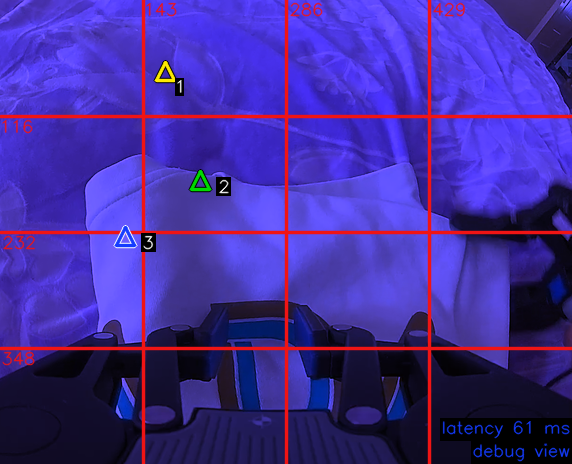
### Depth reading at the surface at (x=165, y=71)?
0.247 m.

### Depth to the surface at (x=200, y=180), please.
0.190 m.

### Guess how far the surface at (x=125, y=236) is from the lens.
0.166 m.

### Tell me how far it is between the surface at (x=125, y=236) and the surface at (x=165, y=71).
0.154 m.

